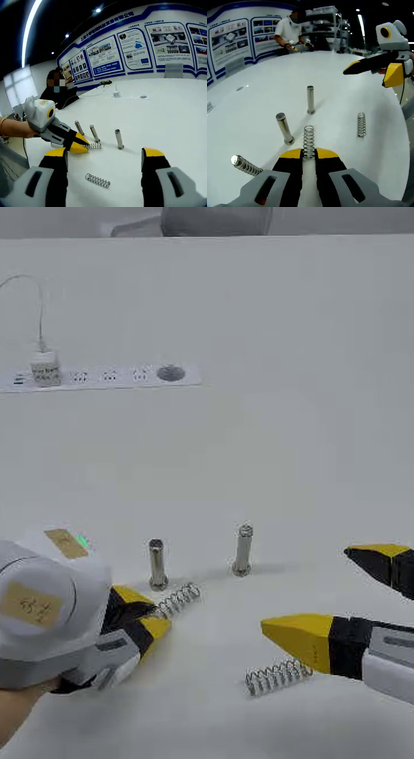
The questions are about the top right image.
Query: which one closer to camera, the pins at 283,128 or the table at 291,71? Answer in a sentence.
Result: Looking at the pins at 283,128 and the table at 291,71, the camera sits closer to the pins.
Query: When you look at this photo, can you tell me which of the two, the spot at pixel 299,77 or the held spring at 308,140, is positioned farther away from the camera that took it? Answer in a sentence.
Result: When the spot at pixel 299,77 and the held spring at 308,140 are compared by camera distance, the farther is the spot at pixel 299,77.
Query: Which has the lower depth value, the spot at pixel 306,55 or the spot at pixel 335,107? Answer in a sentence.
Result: In this photo, of the spot at pixel 306,55 and the spot at pixel 335,107, the one closer to the camera is the spot at pixel 335,107.
